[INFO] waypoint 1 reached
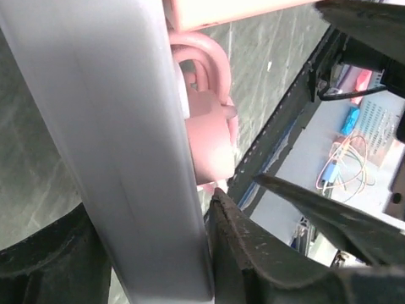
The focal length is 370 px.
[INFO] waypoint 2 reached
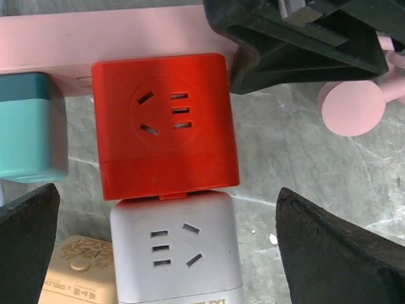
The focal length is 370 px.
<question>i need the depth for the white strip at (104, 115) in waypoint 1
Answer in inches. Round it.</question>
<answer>3 inches</answer>
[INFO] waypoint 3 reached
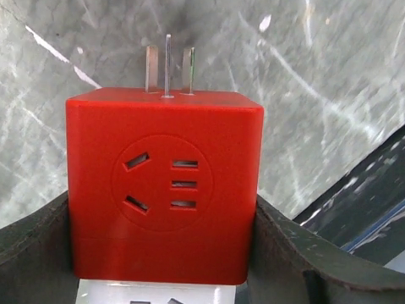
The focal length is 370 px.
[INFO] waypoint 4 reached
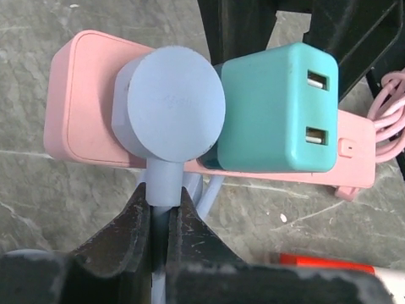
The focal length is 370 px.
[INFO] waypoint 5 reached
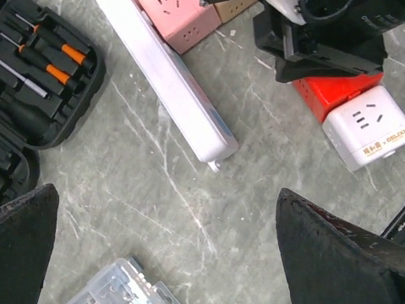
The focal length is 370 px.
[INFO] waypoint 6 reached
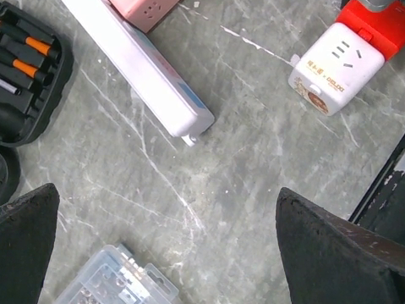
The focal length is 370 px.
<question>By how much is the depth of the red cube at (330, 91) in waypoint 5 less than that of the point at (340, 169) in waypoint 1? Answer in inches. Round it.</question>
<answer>22 inches</answer>
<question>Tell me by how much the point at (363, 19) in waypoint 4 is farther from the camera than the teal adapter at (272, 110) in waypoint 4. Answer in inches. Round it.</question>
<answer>2 inches</answer>
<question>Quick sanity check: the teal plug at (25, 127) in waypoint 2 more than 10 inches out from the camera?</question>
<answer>no</answer>
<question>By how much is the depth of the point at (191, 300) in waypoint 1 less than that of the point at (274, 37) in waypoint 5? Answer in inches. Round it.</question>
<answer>4 inches</answer>
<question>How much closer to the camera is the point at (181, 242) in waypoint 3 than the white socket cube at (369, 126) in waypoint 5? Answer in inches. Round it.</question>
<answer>9 inches</answer>
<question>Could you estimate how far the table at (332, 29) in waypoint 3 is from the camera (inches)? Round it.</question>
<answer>8 inches</answer>
